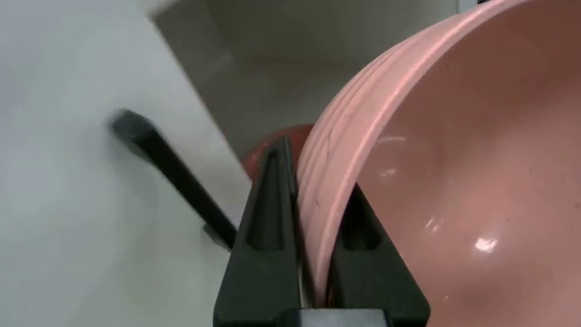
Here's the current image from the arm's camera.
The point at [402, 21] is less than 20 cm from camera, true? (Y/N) N.
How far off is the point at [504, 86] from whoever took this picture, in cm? 14.1 cm.
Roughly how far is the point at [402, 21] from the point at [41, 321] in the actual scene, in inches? 19.6 in.
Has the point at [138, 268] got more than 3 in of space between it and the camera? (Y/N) Y.
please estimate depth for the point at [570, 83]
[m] 0.133 m.
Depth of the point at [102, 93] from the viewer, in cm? 14.6 cm.
